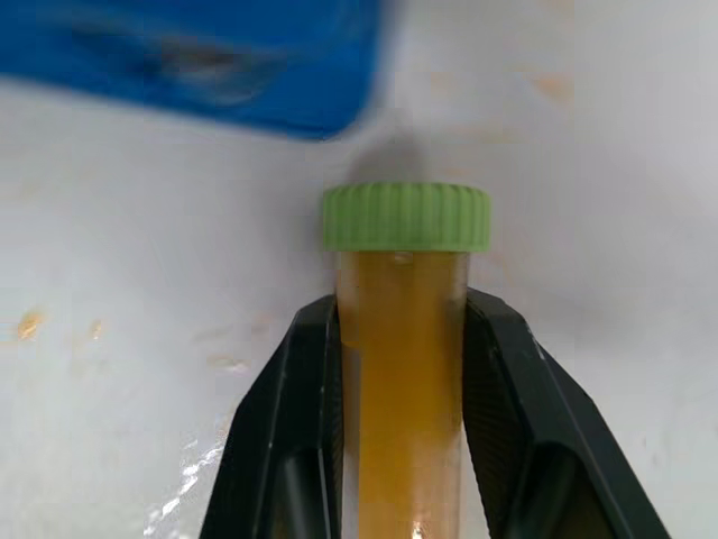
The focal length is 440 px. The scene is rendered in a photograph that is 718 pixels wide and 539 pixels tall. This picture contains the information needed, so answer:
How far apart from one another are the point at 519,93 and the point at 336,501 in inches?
3.86

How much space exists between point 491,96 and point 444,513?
3.71 inches

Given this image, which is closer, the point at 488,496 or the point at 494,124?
the point at 488,496

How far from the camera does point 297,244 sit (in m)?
0.108

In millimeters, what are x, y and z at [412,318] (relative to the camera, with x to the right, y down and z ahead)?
(11, 9, 82)

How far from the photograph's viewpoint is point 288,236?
0.108 meters

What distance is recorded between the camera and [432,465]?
8.5 centimetres

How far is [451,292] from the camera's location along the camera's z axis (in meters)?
0.084

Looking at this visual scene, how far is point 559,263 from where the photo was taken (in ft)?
0.351

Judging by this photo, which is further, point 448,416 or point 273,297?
point 273,297

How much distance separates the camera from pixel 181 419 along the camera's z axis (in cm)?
11.1

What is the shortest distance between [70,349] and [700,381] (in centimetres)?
16.1

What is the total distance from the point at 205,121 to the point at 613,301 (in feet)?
0.358

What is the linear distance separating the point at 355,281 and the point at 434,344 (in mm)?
19

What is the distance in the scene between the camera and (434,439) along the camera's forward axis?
0.085 meters

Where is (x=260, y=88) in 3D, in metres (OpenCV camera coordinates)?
(-0.021, -0.041, 0.100)

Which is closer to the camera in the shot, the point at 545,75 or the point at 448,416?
the point at 448,416

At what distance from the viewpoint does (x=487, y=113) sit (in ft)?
0.351

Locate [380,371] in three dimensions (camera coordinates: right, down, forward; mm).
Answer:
(5, 19, 83)

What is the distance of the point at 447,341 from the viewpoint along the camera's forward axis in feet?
0.276

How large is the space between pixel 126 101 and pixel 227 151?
27mm
